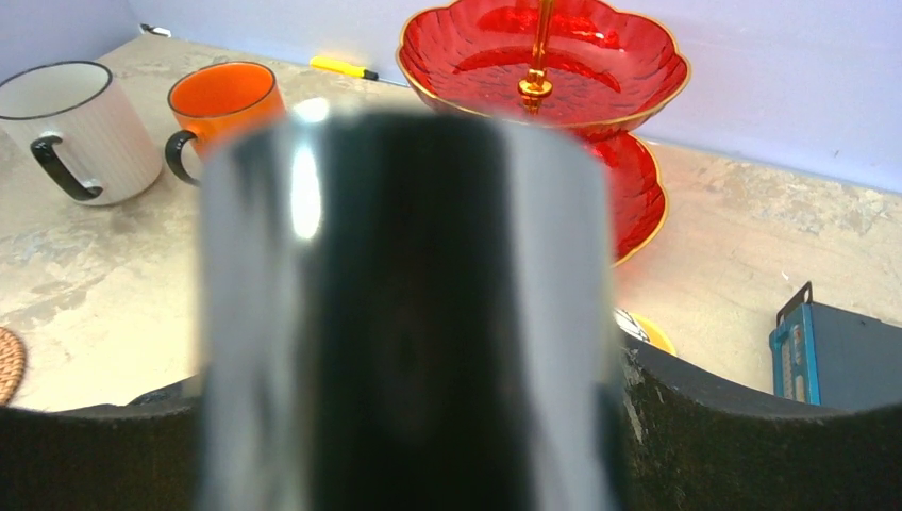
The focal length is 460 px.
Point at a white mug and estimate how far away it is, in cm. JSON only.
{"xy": [70, 119], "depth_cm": 35.2}
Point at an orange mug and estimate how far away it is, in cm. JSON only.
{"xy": [223, 98], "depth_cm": 42.5}
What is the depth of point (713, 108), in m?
0.47
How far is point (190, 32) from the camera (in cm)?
65.2
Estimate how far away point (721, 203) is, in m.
0.42
